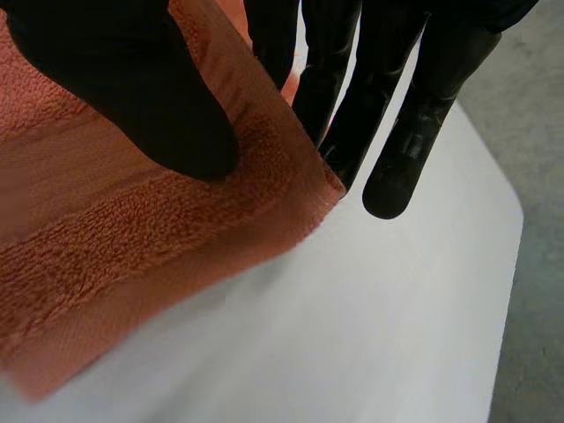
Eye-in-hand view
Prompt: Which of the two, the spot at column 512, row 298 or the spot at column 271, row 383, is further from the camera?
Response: The spot at column 512, row 298, I'd say.

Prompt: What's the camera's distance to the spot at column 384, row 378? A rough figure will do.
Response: 0.26 m or so.

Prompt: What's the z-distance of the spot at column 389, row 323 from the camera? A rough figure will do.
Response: 0.29 m from the camera.

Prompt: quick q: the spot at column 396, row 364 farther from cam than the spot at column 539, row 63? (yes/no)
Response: No.

